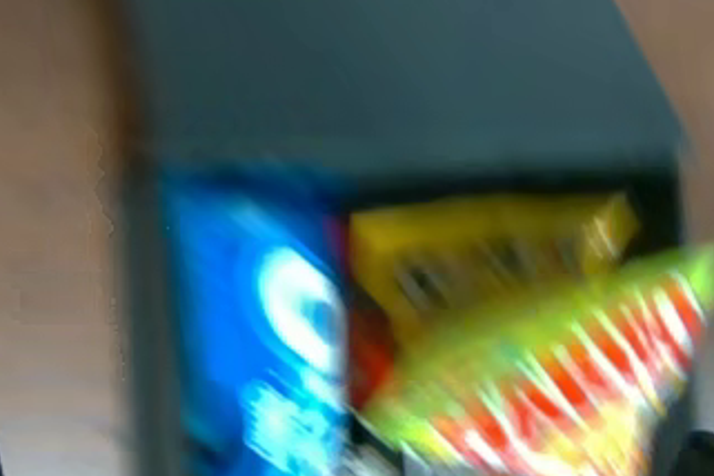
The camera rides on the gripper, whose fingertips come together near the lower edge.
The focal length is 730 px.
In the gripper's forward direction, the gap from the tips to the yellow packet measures 167 millimeters.
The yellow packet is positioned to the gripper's right.
